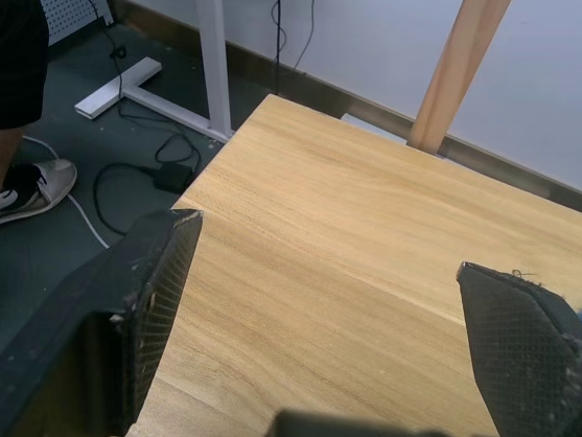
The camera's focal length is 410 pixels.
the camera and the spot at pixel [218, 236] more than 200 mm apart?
yes
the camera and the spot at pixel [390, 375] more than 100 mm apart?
yes
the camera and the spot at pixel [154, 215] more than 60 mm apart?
yes
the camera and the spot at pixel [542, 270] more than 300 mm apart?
no
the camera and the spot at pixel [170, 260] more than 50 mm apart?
yes
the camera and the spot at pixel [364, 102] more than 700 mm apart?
yes
